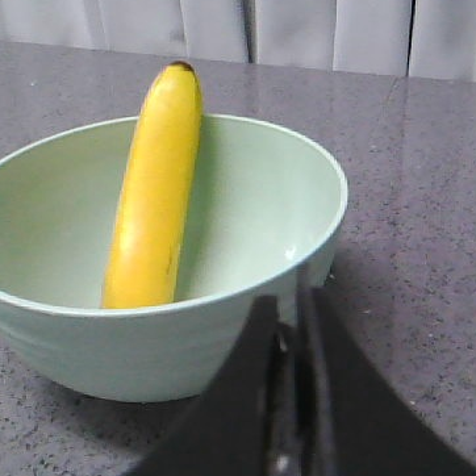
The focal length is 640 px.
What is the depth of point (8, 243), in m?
0.356
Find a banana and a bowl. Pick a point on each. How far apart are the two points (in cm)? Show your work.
Banana: pixel (142, 268), depth ~ 34.7 cm
Bowl: pixel (28, 229), depth ~ 37.4 cm
Offset in the image plane ~ 7.4 cm
Depth offset = 37.4 - 34.7 = 2.7 cm
Distance = sqrt(offset in the image plane**2 + depth offset**2) = sqrt(7.4**2 + 2.7**2) = 7.9 cm
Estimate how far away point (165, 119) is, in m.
0.378
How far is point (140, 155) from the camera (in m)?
0.374
